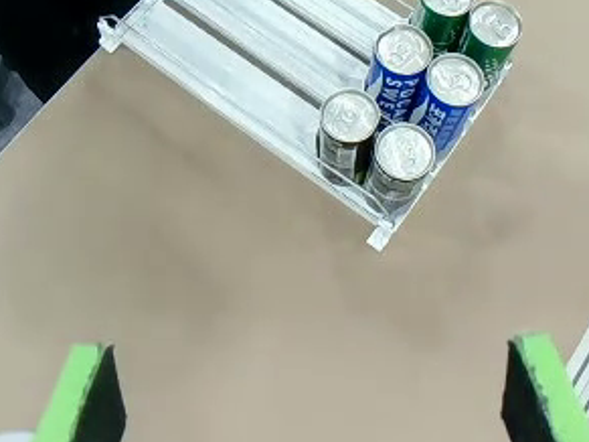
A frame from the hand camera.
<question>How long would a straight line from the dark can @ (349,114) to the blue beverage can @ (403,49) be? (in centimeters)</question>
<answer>7.5</answer>
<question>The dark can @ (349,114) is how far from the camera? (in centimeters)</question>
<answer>62.5</answer>
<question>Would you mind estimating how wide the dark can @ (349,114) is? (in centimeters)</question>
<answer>4.5</answer>
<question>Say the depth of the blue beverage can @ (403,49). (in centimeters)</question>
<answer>63.4</answer>
